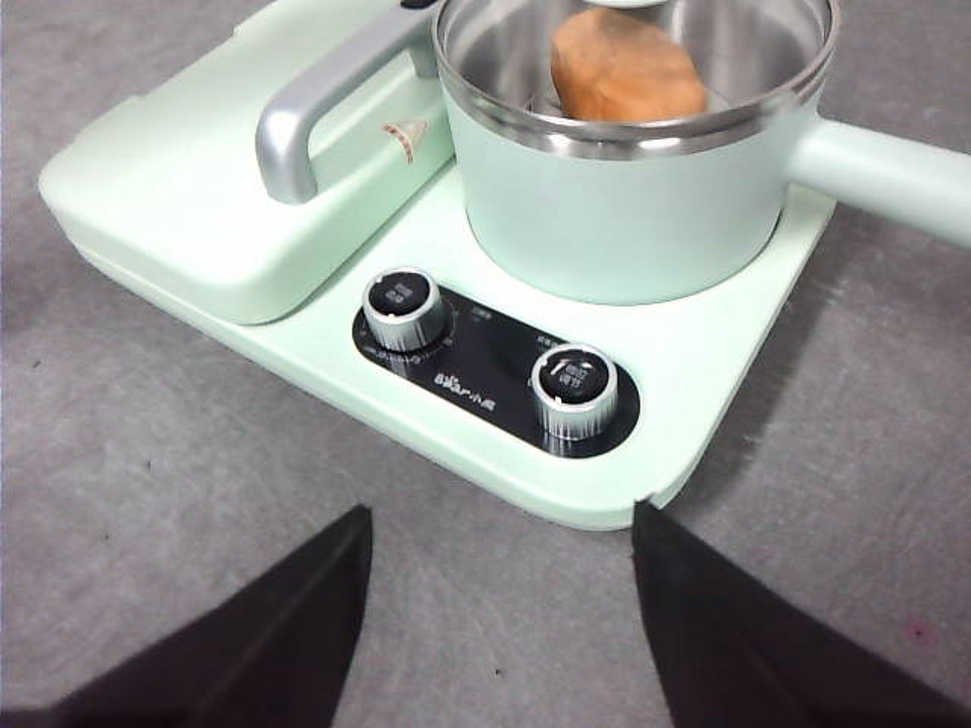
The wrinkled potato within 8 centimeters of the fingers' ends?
no

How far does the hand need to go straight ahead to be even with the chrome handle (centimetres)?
The approach-axis offset between the TCP and the chrome handle is 20.8 centimeters.

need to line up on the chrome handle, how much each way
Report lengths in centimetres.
To center the chrome handle on the tool axis, the gripper moves 9.0 centimeters to the left and 6.2 centimeters up.

